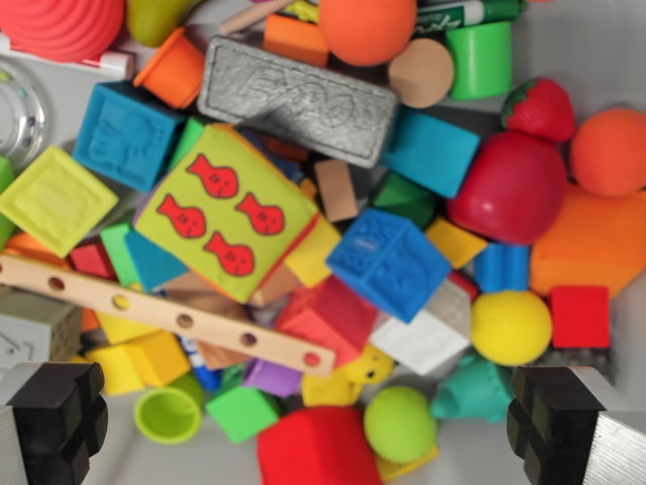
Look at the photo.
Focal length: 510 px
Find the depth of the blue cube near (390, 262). Close to 33.5 cm.
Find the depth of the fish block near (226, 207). Close to 29.1 cm.
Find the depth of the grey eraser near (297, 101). Close to 32.8 cm.
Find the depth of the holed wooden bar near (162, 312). Close to 39.5 cm.
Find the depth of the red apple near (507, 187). Close to 34.0 cm.
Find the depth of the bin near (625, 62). Close to 37.0 cm.
